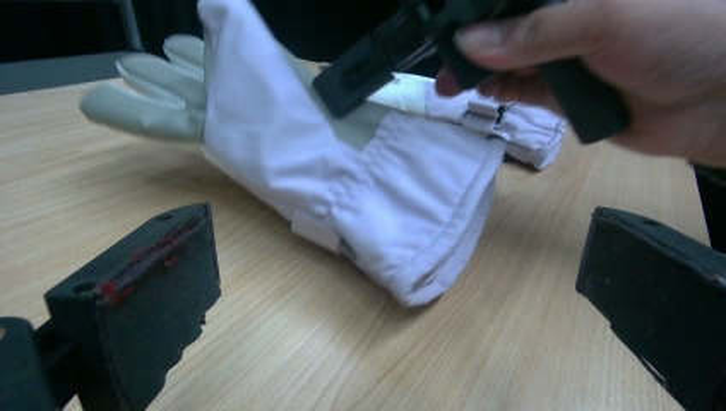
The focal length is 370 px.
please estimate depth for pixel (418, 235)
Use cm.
17.2 centimeters
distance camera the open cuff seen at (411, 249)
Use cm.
16.7 centimeters
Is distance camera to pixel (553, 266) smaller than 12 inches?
yes
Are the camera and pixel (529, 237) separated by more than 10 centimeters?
yes
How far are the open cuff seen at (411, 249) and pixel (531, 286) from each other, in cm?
7.3 centimeters
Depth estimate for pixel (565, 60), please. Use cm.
16.6 centimeters
